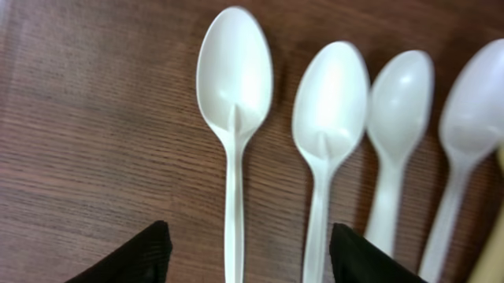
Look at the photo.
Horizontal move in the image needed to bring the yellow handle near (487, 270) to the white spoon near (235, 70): left.
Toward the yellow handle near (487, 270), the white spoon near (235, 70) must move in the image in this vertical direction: down.
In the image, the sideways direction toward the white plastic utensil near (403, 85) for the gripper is right.
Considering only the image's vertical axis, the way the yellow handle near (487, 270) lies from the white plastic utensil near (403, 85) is down.
